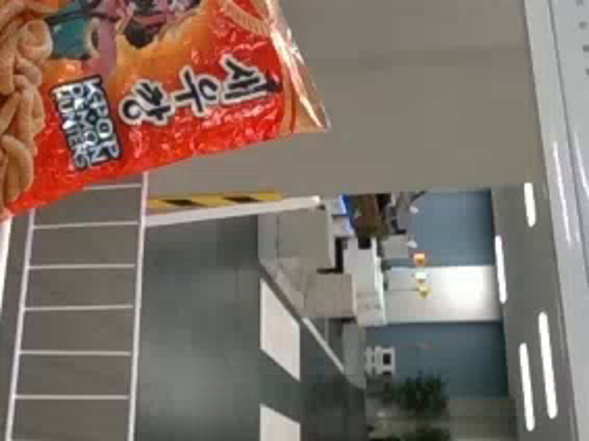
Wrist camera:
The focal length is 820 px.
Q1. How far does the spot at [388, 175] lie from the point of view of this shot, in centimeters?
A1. Approximately 221.1 centimeters.

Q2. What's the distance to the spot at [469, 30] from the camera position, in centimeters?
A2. 165.3 centimeters.

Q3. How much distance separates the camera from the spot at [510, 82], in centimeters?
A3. Maybe 173.6 centimeters.

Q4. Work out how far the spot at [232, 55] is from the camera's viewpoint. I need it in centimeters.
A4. 49.9 centimeters from the camera.

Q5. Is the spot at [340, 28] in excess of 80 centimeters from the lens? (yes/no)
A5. Yes

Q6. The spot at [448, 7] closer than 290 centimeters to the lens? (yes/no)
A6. Yes

